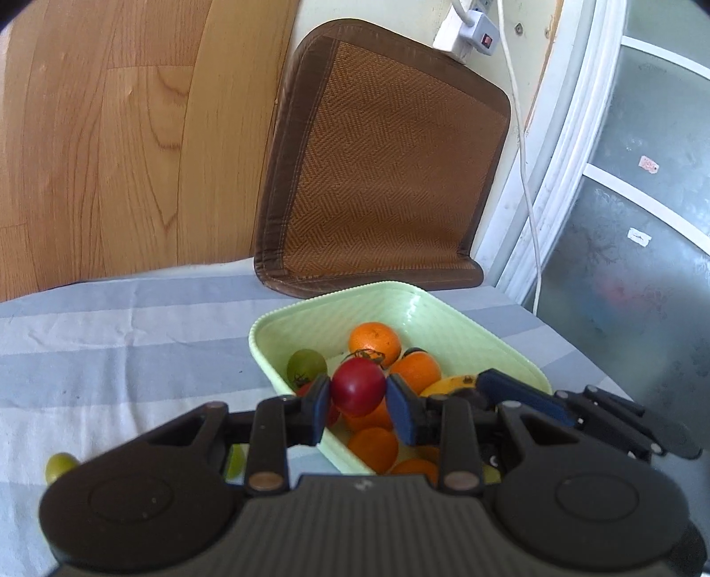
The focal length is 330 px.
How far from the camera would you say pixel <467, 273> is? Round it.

about 0.51 m

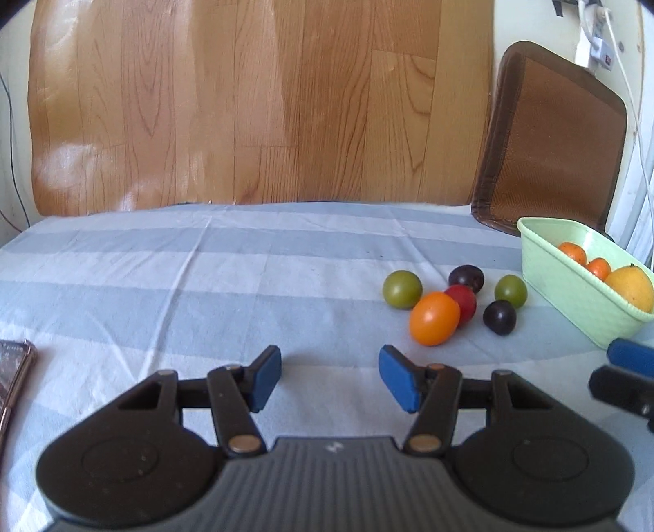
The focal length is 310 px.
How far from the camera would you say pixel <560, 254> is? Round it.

about 0.20 m

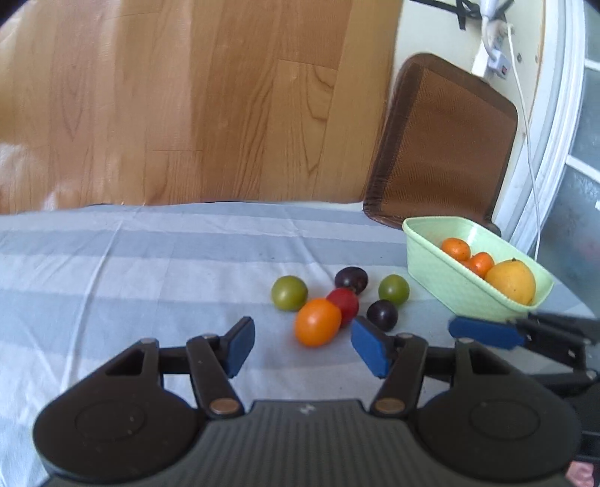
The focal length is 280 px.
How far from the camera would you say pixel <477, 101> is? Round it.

about 0.39 m

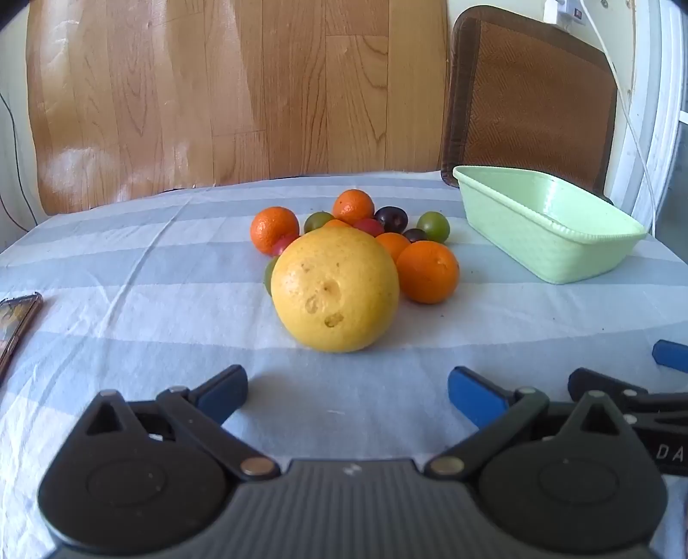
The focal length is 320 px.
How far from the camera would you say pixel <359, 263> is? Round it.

about 0.14 m

